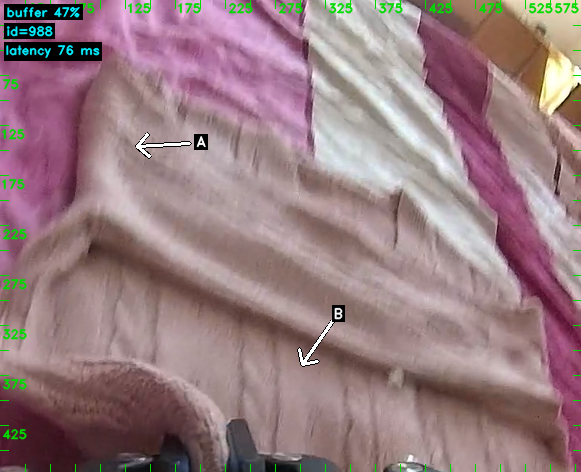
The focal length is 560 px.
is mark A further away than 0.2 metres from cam yes
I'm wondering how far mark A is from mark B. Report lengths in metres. 0.170 metres
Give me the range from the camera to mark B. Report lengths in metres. 0.305 metres
